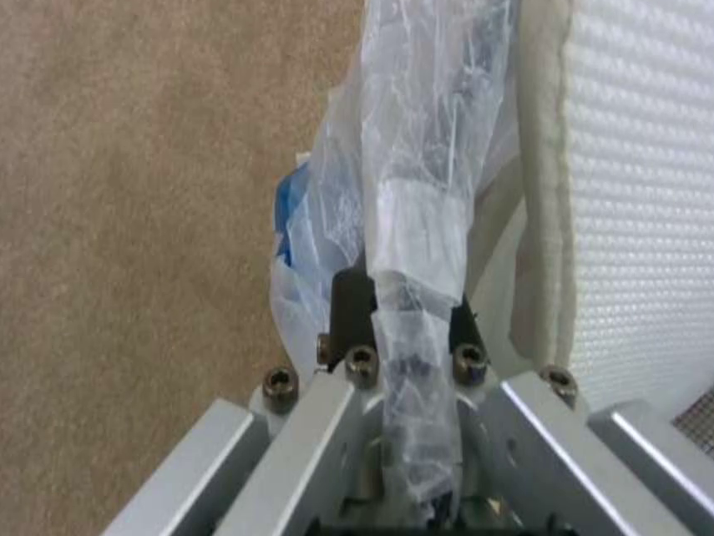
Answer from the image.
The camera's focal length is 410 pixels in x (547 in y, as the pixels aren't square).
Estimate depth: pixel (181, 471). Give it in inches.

2.7

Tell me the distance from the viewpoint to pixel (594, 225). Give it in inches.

4.8

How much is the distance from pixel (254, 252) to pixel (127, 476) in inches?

7.3

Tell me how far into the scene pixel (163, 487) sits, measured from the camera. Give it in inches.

2.6

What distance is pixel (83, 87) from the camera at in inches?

16.6

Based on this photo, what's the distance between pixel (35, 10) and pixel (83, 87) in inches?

3.6

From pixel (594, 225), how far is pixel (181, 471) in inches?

4.7

